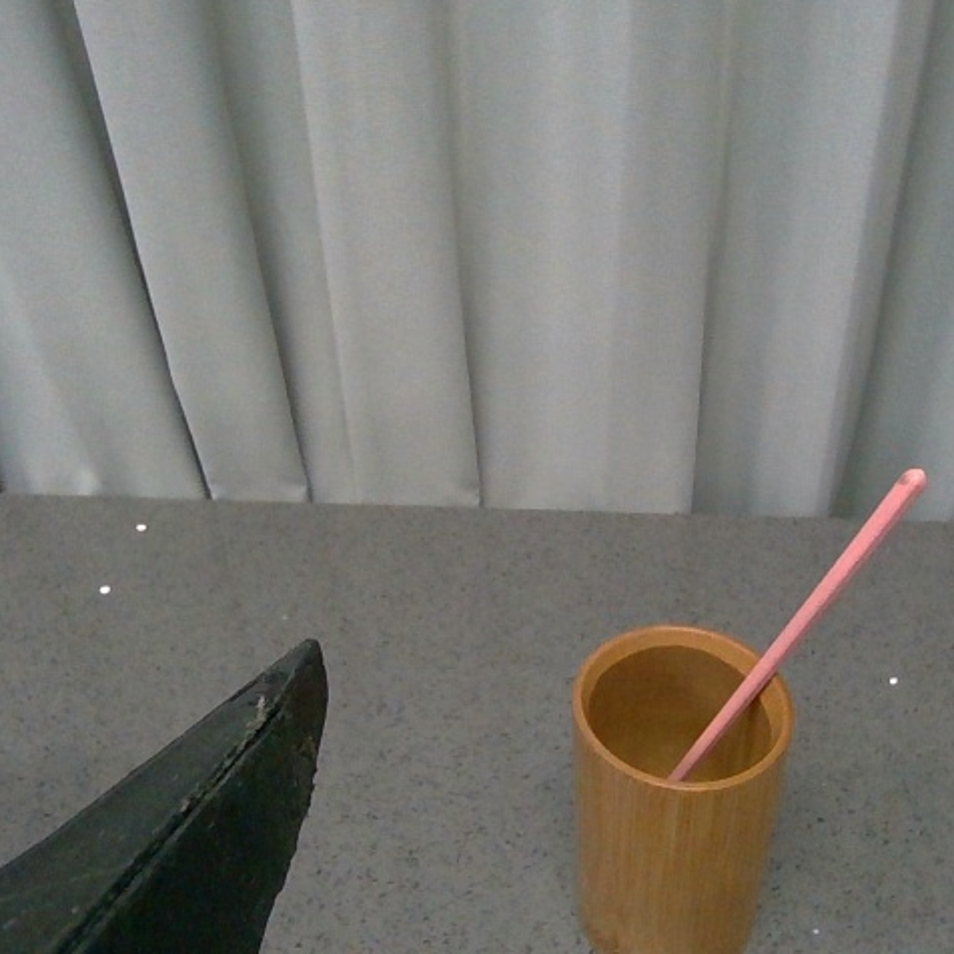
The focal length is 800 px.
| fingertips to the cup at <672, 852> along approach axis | 4.1 in. |
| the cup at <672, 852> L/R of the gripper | Right. |
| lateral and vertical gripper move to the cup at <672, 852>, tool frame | 1.1 in right, then 7.4 in down. |
